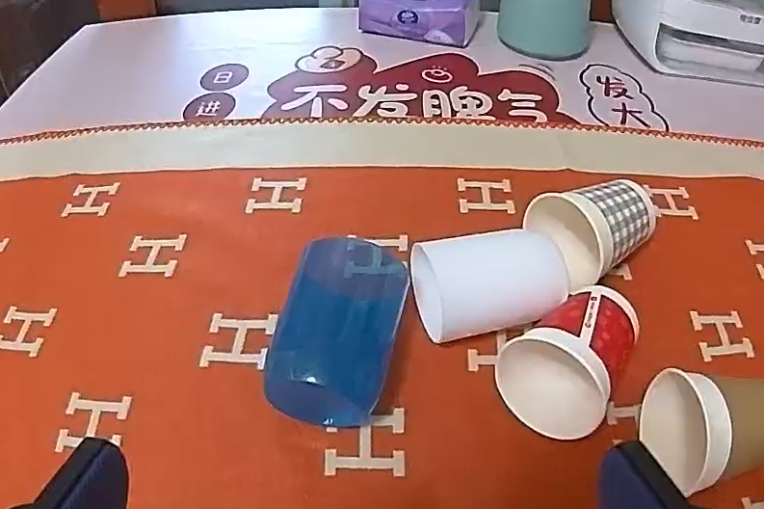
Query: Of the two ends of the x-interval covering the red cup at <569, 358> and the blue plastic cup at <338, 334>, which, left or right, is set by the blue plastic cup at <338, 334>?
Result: left
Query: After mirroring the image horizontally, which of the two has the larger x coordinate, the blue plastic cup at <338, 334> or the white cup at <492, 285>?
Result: the blue plastic cup
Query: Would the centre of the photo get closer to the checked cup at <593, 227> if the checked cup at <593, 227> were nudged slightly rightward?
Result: no
